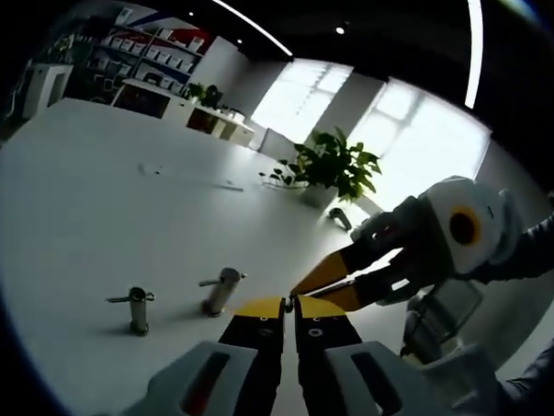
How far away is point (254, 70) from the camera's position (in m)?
4.452

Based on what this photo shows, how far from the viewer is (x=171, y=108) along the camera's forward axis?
7.036 ft

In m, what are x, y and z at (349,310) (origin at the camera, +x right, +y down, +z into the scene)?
(0.054, 0.077, 0.124)

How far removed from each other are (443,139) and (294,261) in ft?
9.085

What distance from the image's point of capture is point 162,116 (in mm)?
2144

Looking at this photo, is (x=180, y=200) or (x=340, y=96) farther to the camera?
(x=340, y=96)

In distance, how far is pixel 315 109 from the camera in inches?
124.18

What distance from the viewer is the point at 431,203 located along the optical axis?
112 mm

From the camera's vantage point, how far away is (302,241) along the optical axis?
486 mm

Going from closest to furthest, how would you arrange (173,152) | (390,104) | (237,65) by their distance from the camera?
(173,152) < (390,104) < (237,65)

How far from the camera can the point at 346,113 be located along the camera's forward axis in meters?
2.575

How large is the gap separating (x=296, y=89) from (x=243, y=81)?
7.007 feet

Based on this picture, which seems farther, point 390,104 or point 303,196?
point 390,104

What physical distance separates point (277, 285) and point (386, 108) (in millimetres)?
3048

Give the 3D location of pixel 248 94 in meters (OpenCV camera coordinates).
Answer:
(-0.767, -2.952, 4.437)

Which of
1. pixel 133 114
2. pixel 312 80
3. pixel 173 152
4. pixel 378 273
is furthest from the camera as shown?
pixel 312 80

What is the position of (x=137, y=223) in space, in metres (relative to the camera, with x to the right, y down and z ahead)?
(-0.204, 0.021, 0.230)

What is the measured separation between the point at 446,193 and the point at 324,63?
14.100 feet

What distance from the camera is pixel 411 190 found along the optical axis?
2.057 metres

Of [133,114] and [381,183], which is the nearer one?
[133,114]

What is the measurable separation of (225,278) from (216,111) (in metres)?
3.497

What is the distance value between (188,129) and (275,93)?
12.214 ft

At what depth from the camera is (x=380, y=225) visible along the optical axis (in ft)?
0.455
